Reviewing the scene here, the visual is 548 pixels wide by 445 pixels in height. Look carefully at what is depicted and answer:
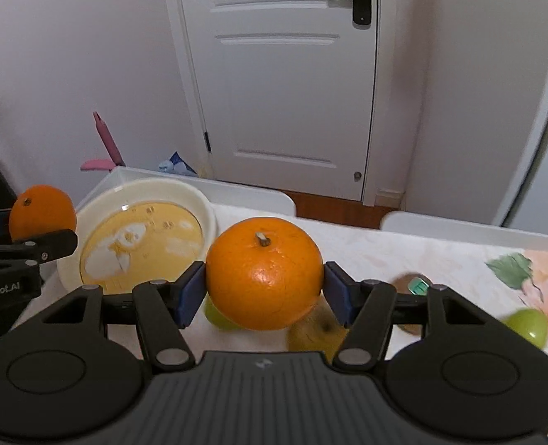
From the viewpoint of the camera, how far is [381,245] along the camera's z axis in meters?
0.34

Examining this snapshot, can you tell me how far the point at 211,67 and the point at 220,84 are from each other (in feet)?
0.27

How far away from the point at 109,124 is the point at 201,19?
0.56 meters

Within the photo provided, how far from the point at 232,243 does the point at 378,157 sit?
4.074ft

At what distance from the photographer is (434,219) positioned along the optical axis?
314mm

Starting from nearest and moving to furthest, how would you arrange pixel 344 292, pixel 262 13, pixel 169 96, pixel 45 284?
pixel 344 292, pixel 45 284, pixel 262 13, pixel 169 96

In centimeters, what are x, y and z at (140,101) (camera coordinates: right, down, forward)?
(-50.4, -45.2, 102.5)

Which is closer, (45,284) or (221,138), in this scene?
(45,284)

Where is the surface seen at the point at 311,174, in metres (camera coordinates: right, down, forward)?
(0.177, -0.222, 1.435)

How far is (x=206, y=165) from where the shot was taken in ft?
5.10

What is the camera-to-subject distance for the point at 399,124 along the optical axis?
1.11 meters

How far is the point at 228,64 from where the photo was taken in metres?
1.14

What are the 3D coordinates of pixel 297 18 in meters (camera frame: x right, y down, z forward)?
(0.089, -0.720, 0.927)

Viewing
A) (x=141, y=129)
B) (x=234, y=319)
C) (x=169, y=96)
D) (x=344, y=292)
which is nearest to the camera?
(x=344, y=292)

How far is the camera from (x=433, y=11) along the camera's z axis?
73.8 centimetres

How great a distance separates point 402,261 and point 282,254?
241mm

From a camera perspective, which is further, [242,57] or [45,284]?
[242,57]

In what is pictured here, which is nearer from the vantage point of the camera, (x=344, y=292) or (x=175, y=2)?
(x=344, y=292)

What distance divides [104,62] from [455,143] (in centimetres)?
104.8

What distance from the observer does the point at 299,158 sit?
138.4cm

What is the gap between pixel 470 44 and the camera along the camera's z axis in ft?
1.49

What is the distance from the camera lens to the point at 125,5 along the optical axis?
0.79 metres

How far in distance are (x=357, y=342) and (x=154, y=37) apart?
4.191 feet
